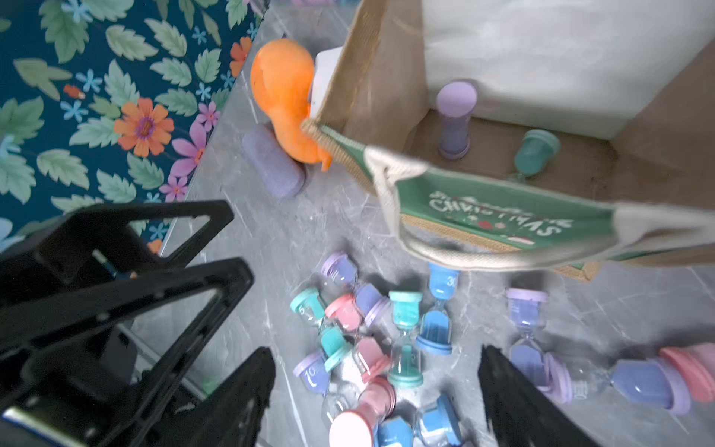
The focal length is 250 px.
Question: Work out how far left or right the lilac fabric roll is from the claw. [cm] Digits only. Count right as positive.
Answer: -16.0

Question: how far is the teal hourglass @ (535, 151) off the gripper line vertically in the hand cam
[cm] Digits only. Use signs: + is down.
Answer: -2.0

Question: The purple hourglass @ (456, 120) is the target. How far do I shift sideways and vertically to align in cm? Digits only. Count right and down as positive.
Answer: 9.6, -5.5

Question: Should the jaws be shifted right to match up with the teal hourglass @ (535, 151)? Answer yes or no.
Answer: Yes

